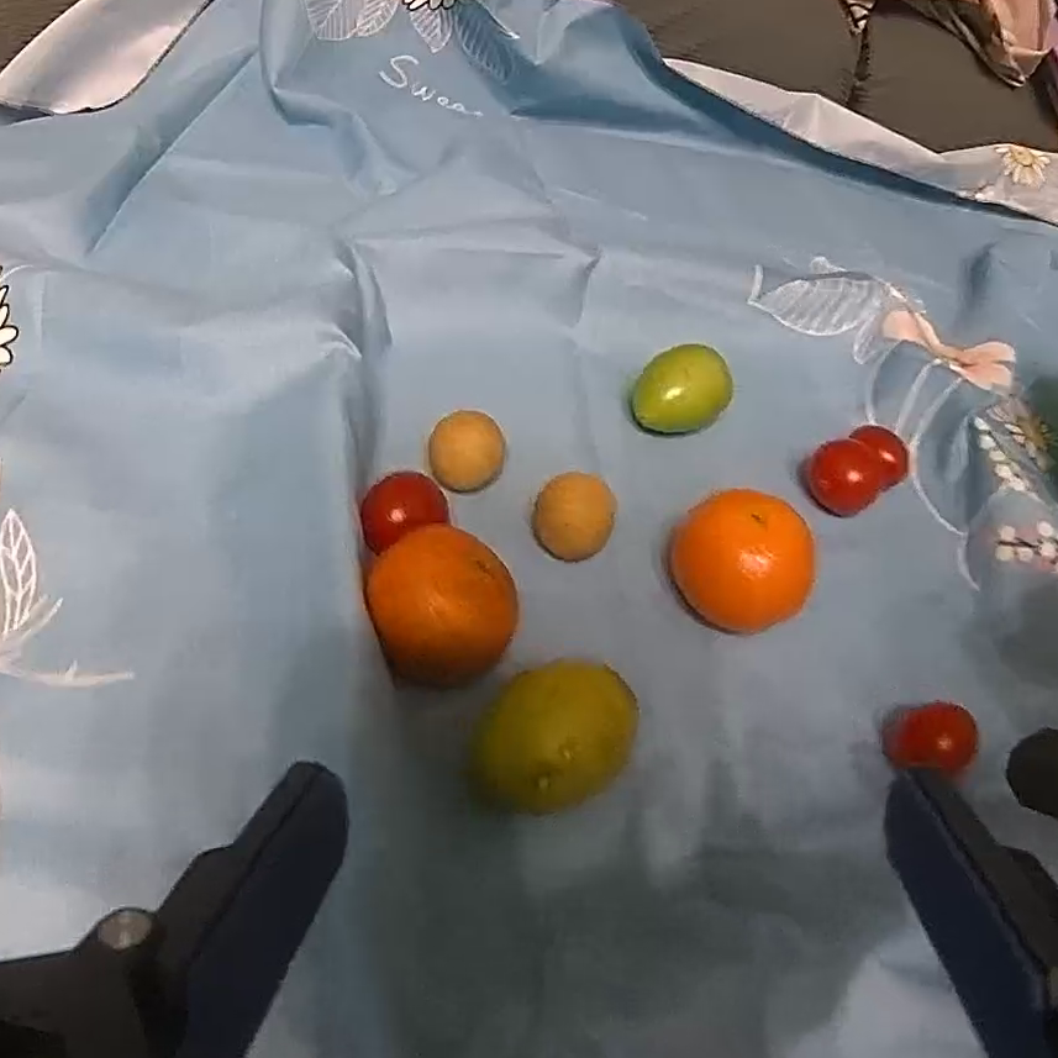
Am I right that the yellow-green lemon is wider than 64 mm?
No
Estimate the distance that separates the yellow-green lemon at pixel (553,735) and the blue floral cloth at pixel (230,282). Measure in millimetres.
209
